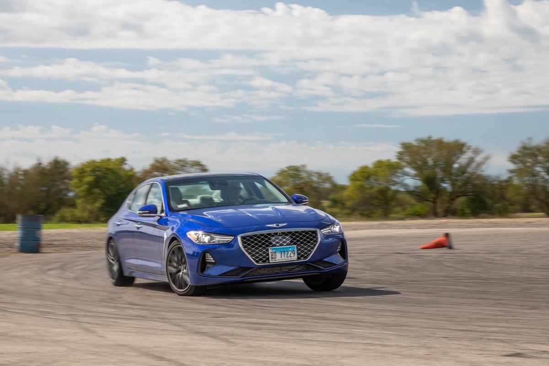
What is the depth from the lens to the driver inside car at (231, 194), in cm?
1063.3
